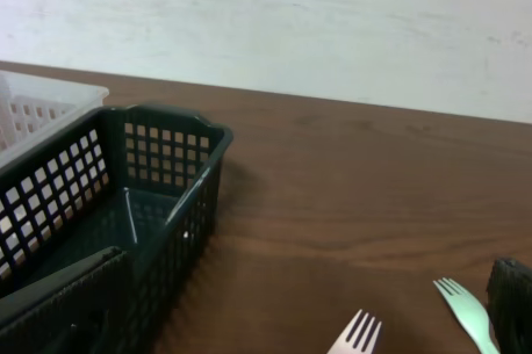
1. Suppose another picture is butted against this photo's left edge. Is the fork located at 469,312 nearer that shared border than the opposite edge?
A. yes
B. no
B
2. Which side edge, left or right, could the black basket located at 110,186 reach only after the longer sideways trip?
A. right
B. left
A
